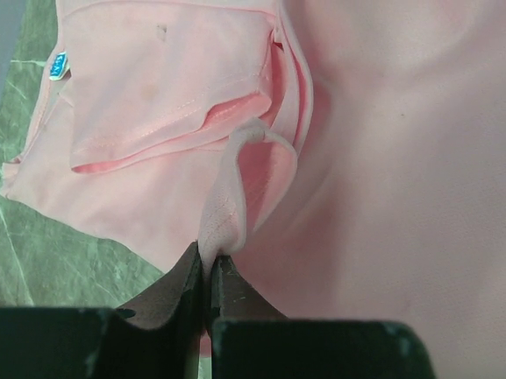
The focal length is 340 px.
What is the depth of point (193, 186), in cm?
22.3
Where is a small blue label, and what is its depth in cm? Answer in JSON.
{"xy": [59, 66], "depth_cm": 27.8}
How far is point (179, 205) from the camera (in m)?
0.227
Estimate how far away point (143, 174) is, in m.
0.243
